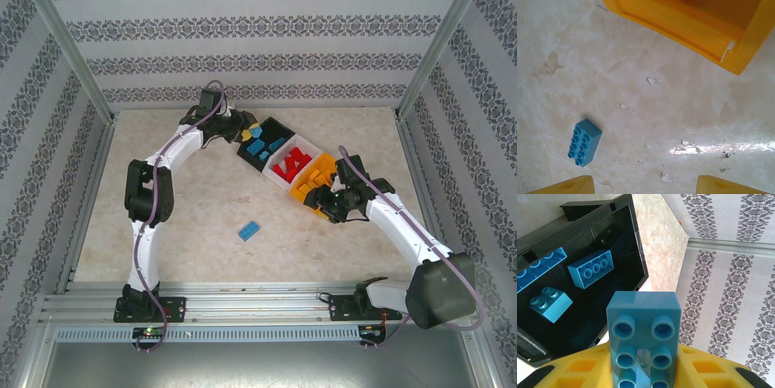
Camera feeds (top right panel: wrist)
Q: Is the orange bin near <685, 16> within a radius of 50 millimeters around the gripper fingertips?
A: no
